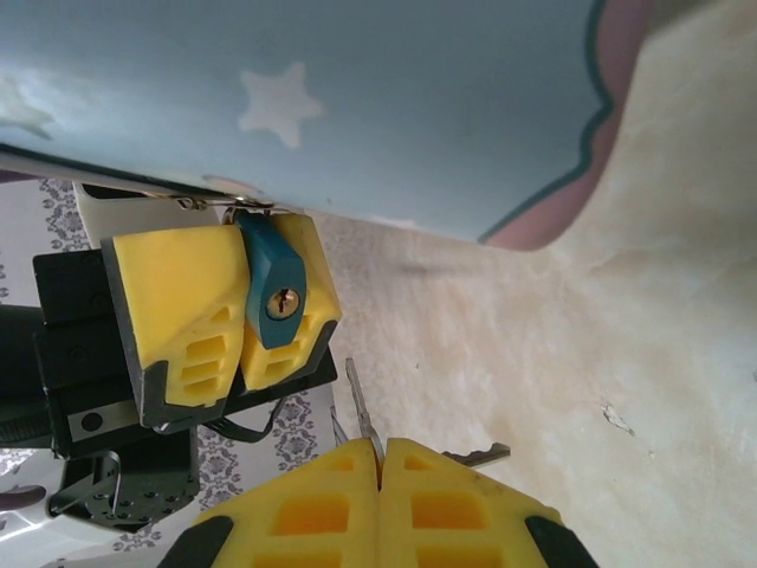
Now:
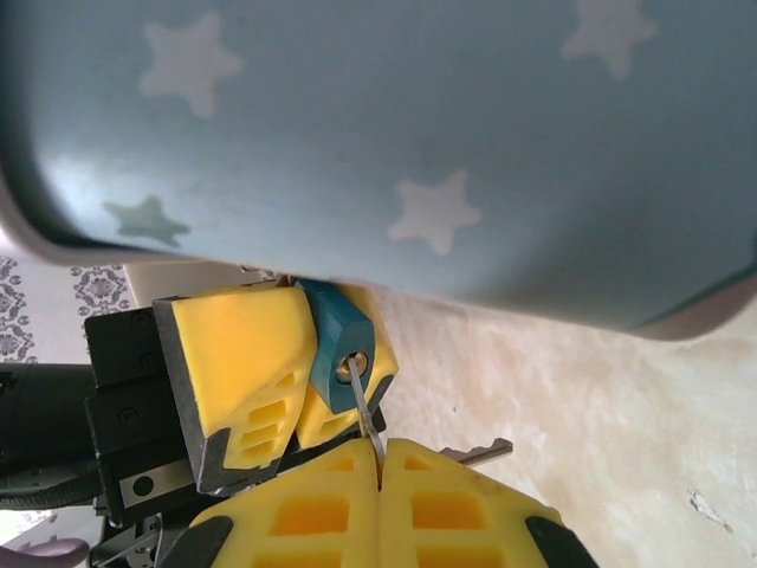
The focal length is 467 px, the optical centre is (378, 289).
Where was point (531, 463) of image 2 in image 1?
[480, 406]
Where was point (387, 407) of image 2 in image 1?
[362, 376]
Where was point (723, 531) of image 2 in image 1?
[628, 437]
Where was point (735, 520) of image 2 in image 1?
[635, 423]
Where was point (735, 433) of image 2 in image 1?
[636, 341]
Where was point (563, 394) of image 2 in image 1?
[504, 332]
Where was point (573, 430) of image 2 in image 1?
[512, 365]
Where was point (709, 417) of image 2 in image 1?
[616, 330]
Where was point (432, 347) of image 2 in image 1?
[398, 307]
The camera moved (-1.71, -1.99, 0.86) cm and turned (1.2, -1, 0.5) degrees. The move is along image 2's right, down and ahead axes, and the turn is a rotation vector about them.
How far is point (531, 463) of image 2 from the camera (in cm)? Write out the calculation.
In image 1: (480, 406)
Lens distortion: small
Without the rotation = (480, 406) rotated by (-1.2, 1, -0.5) degrees = (490, 416)
Parallax in y = 416 − 463 = -47 px
Pixels from centre = 416 − 289 = 127 px
Depth = (focal length × move down − pixels from centre × move ahead) ÷ parallax = (467 × (-1.99) − 127 × 0.86) ÷ (-47) = (-929.33 − 109.22) ÷ (-47) = -1038.55 ÷ (-47) = 22.1 cm
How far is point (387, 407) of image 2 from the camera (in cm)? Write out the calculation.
In image 1: (362, 376)
Lens distortion: small
Without the rotation = (362, 376) rotated by (-1.2, 1, -0.5) degrees = (371, 386)
Parallax in y = 386 − 407 = -21 px
Pixels from centre = 386 − 289 = 97 px
Depth = (focal length × move down − pixels from centre × move ahead) ÷ parallax = (467 × (-1.99) − 97 × 0.86) ÷ (-21) = (-929.33 − 83.42) ÷ (-21) = -1012.75 ÷ (-21) = 48.2 cm
